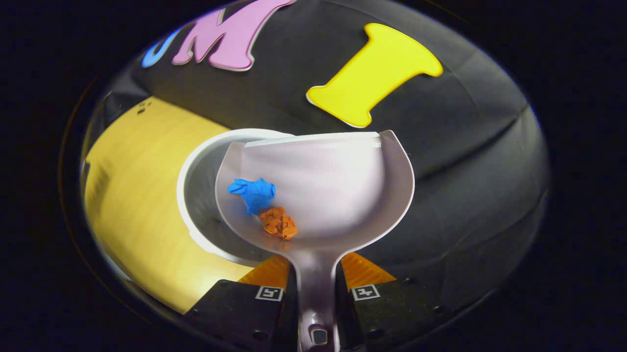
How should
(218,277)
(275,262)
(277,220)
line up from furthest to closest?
(218,277) → (277,220) → (275,262)

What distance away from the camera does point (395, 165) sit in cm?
14.9

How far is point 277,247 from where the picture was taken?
11.6 cm

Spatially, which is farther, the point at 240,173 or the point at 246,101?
the point at 246,101

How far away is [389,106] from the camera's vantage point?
249 mm

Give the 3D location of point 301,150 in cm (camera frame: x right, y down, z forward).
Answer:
(-1.4, -3.6, 16.5)

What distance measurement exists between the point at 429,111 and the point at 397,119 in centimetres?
7.9

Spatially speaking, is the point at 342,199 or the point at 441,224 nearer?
the point at 342,199

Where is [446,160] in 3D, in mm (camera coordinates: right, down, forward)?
(348, -58, 304)

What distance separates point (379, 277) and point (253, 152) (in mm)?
181

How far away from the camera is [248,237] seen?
0.11 m

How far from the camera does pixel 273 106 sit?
1.057 ft

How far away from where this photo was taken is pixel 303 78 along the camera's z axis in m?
0.24

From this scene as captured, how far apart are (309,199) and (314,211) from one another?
1.5cm

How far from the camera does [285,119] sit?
351 mm

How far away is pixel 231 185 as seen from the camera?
15.1cm

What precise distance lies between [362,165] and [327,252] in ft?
0.34

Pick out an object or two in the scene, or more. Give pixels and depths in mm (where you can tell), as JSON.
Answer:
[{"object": "yellow wooden table", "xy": [132, 195]}, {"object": "dustpan", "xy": [324, 190], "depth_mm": 162}, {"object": "garbage bin", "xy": [195, 195]}, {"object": "blue ball", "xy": [253, 192], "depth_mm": 158}, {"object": "orange ball", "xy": [278, 223], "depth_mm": 146}]
